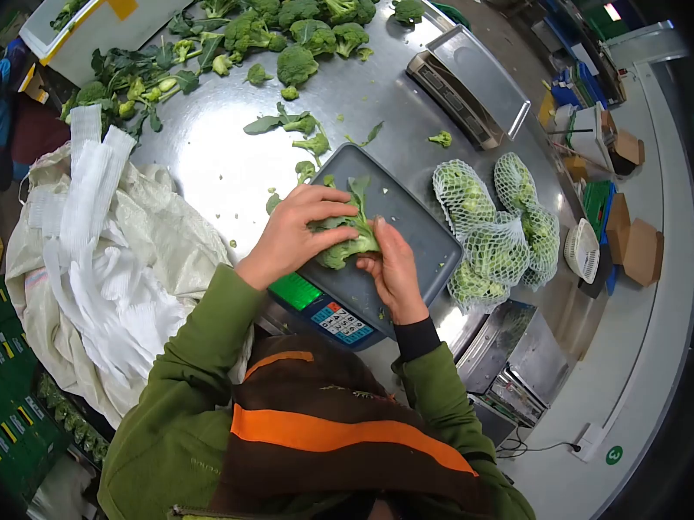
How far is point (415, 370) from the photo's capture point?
34.6 cm

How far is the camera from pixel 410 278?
0.362m

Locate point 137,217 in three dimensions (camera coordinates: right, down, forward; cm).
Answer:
(-37.1, -7.2, 36.0)

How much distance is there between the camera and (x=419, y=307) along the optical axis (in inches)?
14.22

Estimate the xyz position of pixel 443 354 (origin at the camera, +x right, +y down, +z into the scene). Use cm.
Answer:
(13.9, 13.6, 34.8)

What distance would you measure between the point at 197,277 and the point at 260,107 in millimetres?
405

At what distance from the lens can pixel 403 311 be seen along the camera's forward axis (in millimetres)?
366

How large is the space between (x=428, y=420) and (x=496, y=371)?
0.362 metres

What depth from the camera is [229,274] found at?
0.310 meters

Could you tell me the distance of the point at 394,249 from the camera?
0.361m

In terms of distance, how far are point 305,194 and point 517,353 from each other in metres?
0.647

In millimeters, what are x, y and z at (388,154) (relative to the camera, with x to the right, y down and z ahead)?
(102, -254, 605)

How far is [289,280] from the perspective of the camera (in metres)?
0.509

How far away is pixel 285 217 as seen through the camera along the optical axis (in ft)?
0.971

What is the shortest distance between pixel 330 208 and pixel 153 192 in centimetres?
35.9

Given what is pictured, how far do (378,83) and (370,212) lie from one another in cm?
39.0

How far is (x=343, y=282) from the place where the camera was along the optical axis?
476 mm

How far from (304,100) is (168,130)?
33.7 centimetres
